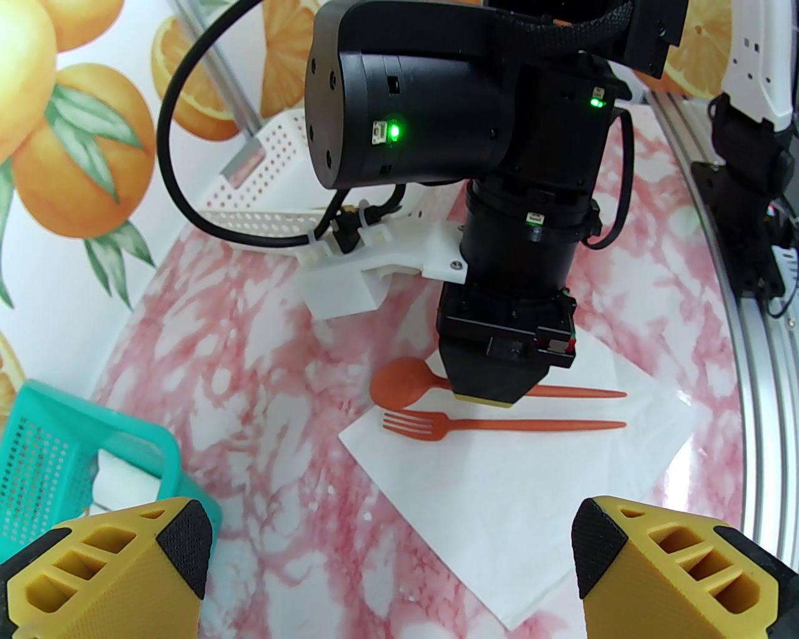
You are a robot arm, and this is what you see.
the orange spoon at (401, 380) offset from gripper (L/R)	22 mm to the right
required lateral move for the napkin at (492, 500)	right
the orange spoon at (401, 380) forward offset from the jaw tips along the tool axis	197 mm
